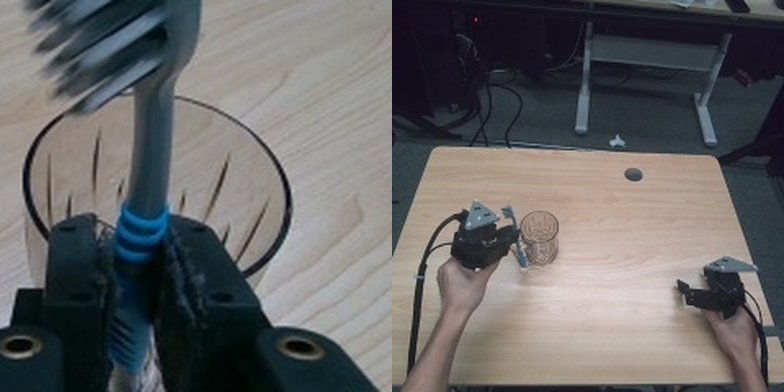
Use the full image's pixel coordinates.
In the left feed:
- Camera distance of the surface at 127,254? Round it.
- Roughly 10cm.
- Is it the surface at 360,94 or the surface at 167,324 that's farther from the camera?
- The surface at 360,94.
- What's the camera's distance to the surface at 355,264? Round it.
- Roughly 29cm.
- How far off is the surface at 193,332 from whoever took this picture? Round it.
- Roughly 8cm.
